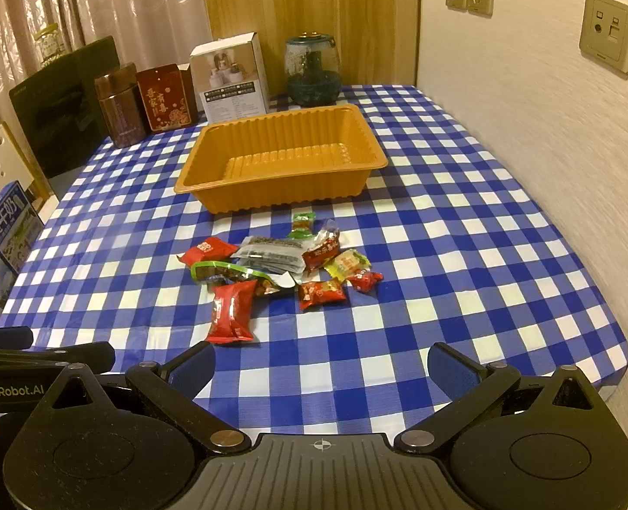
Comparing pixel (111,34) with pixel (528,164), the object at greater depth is pixel (111,34).
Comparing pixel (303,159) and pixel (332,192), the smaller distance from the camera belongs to pixel (332,192).
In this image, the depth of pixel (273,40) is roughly 0.65m.
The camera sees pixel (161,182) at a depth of 0.53m.
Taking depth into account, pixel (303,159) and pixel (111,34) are 1.52m apart.
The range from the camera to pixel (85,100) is 0.72m.
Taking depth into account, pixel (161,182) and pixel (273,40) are 0.44m apart.
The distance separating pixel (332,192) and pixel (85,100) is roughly 0.86m.
